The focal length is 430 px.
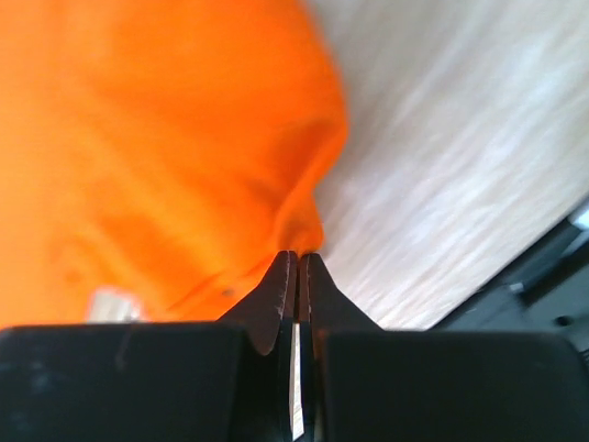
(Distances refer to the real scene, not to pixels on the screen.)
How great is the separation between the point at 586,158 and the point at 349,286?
0.345 feet

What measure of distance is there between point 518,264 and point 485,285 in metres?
0.02

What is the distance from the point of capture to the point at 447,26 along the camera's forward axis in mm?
125

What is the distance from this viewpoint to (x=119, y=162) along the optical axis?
0.19m

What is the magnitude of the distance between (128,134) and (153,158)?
0.01m

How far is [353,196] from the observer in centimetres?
16.8

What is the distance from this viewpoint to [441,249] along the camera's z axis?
17.2cm

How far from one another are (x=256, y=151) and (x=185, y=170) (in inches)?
1.36

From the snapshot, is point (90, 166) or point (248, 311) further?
point (90, 166)

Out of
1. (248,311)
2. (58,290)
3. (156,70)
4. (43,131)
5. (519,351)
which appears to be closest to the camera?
(519,351)

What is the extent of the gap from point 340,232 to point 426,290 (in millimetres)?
47

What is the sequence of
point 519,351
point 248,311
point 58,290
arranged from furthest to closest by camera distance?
point 58,290
point 248,311
point 519,351

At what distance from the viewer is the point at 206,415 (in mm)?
33

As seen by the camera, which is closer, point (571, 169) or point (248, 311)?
point (248, 311)

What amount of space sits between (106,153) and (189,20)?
0.239 feet

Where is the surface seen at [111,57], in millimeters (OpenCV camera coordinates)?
(-67, -60, 158)

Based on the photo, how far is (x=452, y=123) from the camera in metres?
0.14

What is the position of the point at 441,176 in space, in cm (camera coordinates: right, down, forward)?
(5.3, -1.6, 15.4)

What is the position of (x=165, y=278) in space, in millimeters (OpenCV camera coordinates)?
(-65, 29, 218)

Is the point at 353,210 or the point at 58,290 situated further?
the point at 58,290

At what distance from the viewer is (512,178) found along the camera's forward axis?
0.15 meters

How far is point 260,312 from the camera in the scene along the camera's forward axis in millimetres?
92

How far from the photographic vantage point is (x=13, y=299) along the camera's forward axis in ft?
0.88
